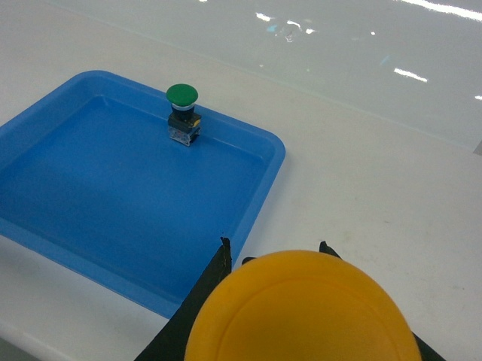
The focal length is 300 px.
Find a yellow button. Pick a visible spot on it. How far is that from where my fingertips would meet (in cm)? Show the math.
Where the fingertips would meet: at (272, 256), depth ~ 10.1 cm
Yellow button: at (303, 308), depth ~ 6.5 cm
Ahead = object depth - fingertip depth = 6.5 - 10.1 = -3.6 cm
Right of the fingertips ~ 0.4 cm
Down from the fingertips ~ 0.3 cm
Straight-line distance = sqrt(ahead**2 + right**2 + down**2) = sqrt((-3.6)**2 + 0.4**2 + 0.3**2) = 3.6 cm
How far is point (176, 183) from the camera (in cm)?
37.6
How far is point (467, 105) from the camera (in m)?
0.478
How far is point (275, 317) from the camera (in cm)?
6.5
